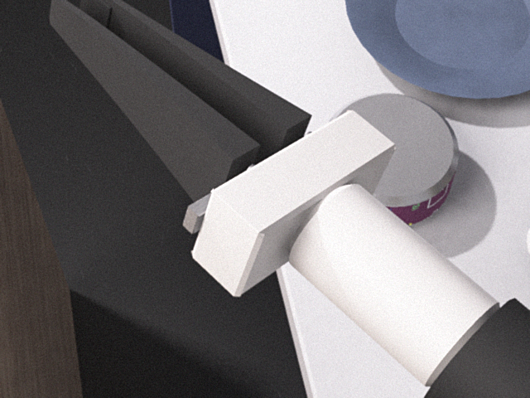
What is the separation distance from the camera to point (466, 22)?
712 mm

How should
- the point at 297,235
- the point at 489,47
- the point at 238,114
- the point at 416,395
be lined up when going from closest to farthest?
the point at 297,235 → the point at 238,114 → the point at 416,395 → the point at 489,47

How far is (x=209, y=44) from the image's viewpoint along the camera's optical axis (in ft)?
3.85

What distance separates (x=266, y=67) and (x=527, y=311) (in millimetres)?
373

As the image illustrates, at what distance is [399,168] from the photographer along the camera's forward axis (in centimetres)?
61.0

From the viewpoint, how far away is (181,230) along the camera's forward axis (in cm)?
143.3

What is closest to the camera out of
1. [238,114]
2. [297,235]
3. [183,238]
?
[297,235]

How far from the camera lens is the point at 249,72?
2.274 ft

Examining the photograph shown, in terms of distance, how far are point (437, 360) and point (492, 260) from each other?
0.28 meters

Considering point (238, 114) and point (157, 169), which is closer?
point (238, 114)

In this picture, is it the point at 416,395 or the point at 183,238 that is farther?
the point at 183,238

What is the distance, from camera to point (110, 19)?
1.452 feet

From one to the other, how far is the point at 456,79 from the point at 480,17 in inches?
2.60

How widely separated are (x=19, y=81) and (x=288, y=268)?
1062 mm

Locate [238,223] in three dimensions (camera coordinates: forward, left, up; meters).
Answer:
(0.359, 0.010, -0.009)

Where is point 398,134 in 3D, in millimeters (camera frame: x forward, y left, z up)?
(623, -83, 40)

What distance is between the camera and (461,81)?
0.67m

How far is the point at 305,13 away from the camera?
72.1 cm

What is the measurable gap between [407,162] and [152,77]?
0.25 meters

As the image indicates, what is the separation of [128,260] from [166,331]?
122 millimetres

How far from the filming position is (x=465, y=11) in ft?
2.35

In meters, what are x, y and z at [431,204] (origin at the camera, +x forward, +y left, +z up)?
(0.613, -0.101, -0.003)

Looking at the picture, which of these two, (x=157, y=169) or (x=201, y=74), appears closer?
(x=201, y=74)
